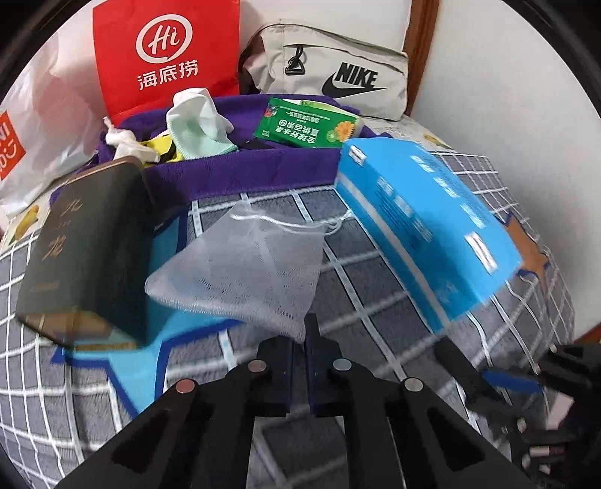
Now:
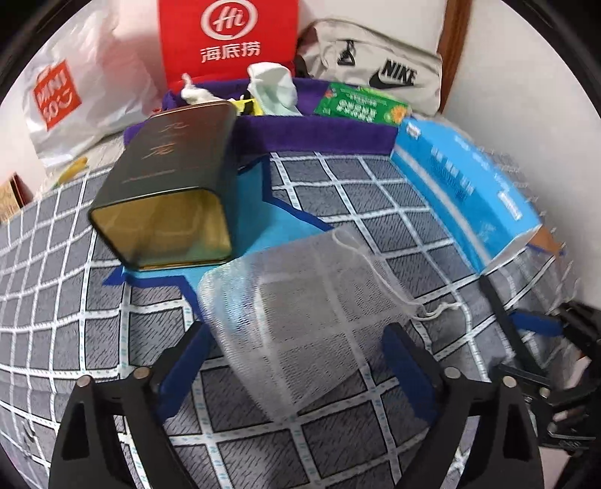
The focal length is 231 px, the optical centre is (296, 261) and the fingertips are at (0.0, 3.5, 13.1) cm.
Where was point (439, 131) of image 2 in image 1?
[392, 149]
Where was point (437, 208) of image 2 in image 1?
[388, 251]
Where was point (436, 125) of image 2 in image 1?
[390, 141]
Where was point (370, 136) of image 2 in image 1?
[306, 166]
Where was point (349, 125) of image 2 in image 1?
[278, 157]
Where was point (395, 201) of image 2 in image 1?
[332, 252]
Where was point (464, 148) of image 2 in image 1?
[425, 169]
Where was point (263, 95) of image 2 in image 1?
[183, 131]
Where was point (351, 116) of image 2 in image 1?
[290, 137]
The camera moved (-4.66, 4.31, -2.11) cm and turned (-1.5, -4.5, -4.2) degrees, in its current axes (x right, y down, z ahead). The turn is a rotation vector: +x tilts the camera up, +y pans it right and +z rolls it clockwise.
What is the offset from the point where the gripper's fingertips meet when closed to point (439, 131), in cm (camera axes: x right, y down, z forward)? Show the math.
In image 1: (392, 149)
Lens distortion: too large to triangulate
Estimated depth ≈ 16.8 cm
Right of the camera ≈ 14.0 cm
Down from the camera ≈ -12.8 cm
Offset = (right, down, depth) − fingertips = (14.0, -12.8, 16.8) − (0.0, 3.5, 13.1) = (14.0, -16.3, 3.7) cm
Between the fingers? no
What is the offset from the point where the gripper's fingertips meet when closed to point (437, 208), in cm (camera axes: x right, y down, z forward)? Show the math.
In image 1: (388, 251)
Lens distortion: too large to triangulate
Estimated depth ≈ 17.6 cm
Right of the camera ≈ 12.7 cm
Down from the camera ≈ -4.8 cm
Offset = (right, down, depth) − fingertips = (12.7, -4.8, 17.6) − (0.0, 3.5, 13.1) = (12.7, -8.3, 4.5) cm
Between the fingers? no
